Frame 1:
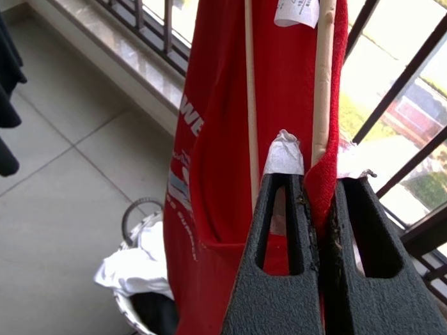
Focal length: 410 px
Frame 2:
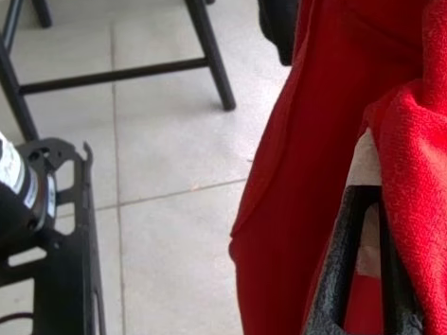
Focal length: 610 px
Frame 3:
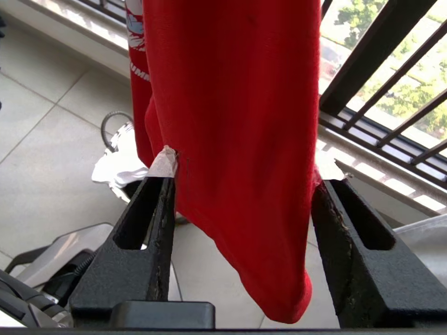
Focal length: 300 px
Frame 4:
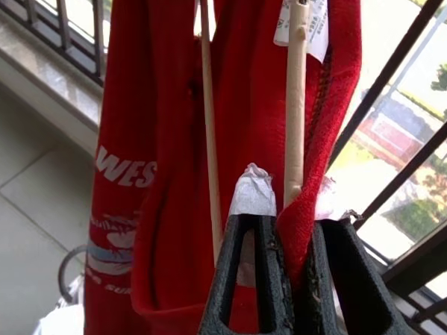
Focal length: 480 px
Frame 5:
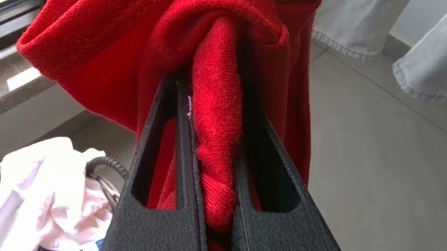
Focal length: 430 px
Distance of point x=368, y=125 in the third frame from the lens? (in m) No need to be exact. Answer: 1.0 m
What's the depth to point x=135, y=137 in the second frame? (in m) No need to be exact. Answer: 1.4 m
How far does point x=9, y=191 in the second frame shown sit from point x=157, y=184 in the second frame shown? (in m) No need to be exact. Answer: 0.8 m
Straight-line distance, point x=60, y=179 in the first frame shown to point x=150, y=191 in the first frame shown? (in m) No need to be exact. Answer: 0.3 m
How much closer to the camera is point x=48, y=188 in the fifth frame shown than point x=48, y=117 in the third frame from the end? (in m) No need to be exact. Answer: 0.7 m
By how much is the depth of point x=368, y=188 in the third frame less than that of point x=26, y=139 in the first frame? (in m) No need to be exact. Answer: 0.5 m
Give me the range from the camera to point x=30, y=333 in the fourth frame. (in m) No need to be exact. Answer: 1.2 m
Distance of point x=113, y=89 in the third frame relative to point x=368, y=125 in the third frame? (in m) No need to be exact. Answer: 1.1 m
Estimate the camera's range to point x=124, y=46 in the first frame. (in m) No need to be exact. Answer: 1.4 m
